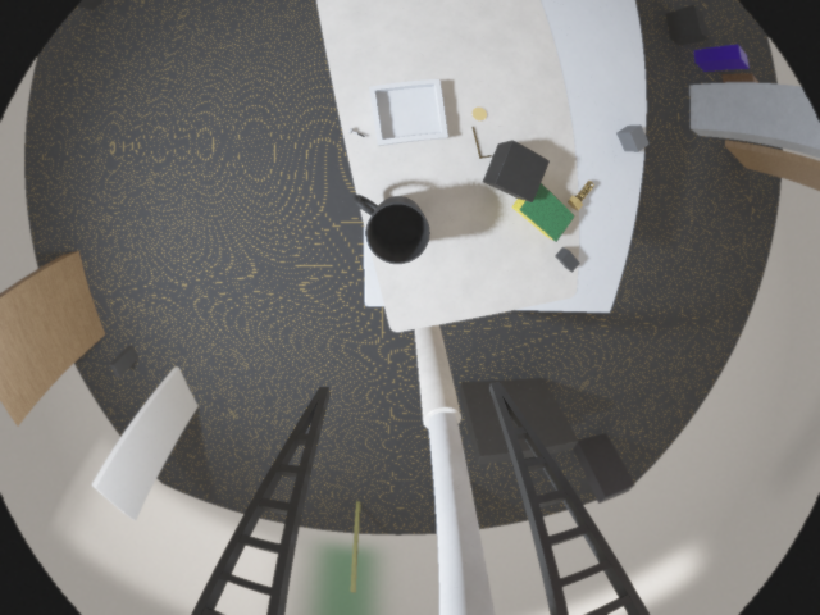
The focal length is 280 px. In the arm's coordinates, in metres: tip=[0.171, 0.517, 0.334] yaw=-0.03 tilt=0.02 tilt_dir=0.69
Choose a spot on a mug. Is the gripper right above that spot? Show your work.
Mug: at (395, 228)
Spot straight below the gripper: (401, 230)
Error right in the image ≈ -0.011 m
Error up in the image ≈ 0.003 m
Image right, in the arm's axes = (cos(yaw), sin(yaw)) = (cos(-0.03), sin(-0.03)) = (1.000, -0.030)
Image up, in the arm's axes = (-sin(yaw), cos(yaw)) = (0.030, 1.000)
Move = error right · image right + error up · image up = -0.011 · (1.000, -0.030) + 0.003 · (0.030, 1.000) = (-0.011, 0.003) m
Goal = tip + move = (0.171, 0.517) + (-0.011, 0.003) = (0.160, 0.520) m
Distance to move = √((-0.011)² + 0.003²) = 0.011 m
Lined up (within 0.02 m)? 0.011 < 0.02, so yes
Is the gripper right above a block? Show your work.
Block: at (566, 259)
Spot straight below the gripper: (401, 230)
Error right in the image ≈ 0.293 m
Error up in the image ≈ -0.043 m
Image right, in the arm's axes = (cos(yaw), sin(yaw)) = (cos(-0.03), sin(-0.03)) = (1.000, -0.030)
Image up, in the arm's axes = (-sin(yaw), cos(yaw)) = (0.030, 1.000)
Move = error right · image right + error up · image up = 0.293 · (1.000, -0.030) + (-0.043) · (0.030, 1.000) = (0.292, -0.052) m
Goal = tip + move = (0.171, 0.517) + (0.292, -0.052) = (0.463, 0.465) m
Distance to move = √(0.292² + (-0.052)²) = 0.297 m
Lined up (within 0.02 m)? 0.297 ≥ 0.02, so no
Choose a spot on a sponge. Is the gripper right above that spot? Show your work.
Sponge: at (545, 213)
Spot straight below the gripper: (401, 230)
Error right in the image ≈ 0.229 m
Error up in the image ≈ 0.038 m
Image right, in the arm's axes = (cos(yaw), sin(yaw)) = (cos(-0.03), sin(-0.03)) = (1.000, -0.030)
Image up, in the arm's axes = (-sin(yaw), cos(yaw)) = (0.030, 1.000)
Move = error right · image right + error up · image up = 0.229 · (1.000, -0.030) + 0.038 · (0.030, 1.000) = (0.230, 0.031) m
Goal = tip + move = (0.171, 0.517) + (0.230, 0.031) = (0.401, 0.548) m
Distance to move = √(0.230² + 0.031²) = 0.232 m
Lined up (within 0.02 m)? 0.232 ≥ 0.02, so no
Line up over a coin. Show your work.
Coin: at (479, 113)
Spot straight below the gripper: (401, 230)
Error right in the image ≈ 0.126 m
Error up in the image ≈ 0.194 m
Image right, in the arm's axes = (cos(yaw), sin(yaw)) = (cos(-0.03), sin(-0.03)) = (1.000, -0.030)
Image up, in the arm's axes = (-sin(yaw), cos(yaw)) = (0.030, 1.000)
Move = error right · image right + error up · image up = 0.126 · (1.000, -0.030) + 0.194 · (0.030, 1.000) = (0.132, 0.190) m
Goal = tip + move = (0.171, 0.517) + (0.132, 0.190) = (0.303, 0.707) m
Distance to move = √(0.132² + 0.190²) = 0.231 m
Lined up already (within 0.02 m)? 0.231 ≥ 0.02, so no
